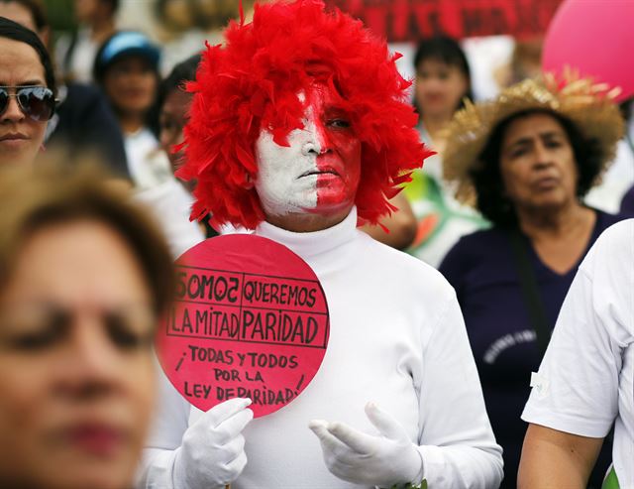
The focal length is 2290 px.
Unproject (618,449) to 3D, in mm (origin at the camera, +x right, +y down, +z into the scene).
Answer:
(624, 424, 4742)

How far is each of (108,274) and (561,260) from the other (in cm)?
600

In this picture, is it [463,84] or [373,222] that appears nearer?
[373,222]

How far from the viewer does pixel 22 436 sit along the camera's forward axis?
2047 mm

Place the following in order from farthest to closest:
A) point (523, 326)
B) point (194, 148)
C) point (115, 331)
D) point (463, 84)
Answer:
point (463, 84)
point (523, 326)
point (194, 148)
point (115, 331)

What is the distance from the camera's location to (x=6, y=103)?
5.87 metres

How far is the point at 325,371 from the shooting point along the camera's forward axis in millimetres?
5137

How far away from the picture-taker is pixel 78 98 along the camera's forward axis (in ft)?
31.5

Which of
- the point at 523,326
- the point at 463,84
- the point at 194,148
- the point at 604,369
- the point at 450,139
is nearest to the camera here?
the point at 604,369

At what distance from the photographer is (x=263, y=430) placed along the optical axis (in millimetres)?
5094

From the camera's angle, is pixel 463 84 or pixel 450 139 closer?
pixel 450 139

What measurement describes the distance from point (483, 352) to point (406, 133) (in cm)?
217

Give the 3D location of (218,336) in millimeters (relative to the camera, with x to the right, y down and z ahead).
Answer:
(-221, 206, 5137)

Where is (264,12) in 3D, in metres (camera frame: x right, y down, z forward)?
(-0.13, -0.56, 5.54)

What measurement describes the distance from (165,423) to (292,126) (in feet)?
2.44

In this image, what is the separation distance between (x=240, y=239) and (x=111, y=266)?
309cm

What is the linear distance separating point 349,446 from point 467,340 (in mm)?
726

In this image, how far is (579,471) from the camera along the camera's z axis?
486 centimetres

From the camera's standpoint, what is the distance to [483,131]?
8.98m

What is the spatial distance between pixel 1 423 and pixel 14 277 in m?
0.13

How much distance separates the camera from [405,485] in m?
4.93

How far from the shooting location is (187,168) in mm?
5656

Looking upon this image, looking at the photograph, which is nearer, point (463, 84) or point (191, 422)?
point (191, 422)
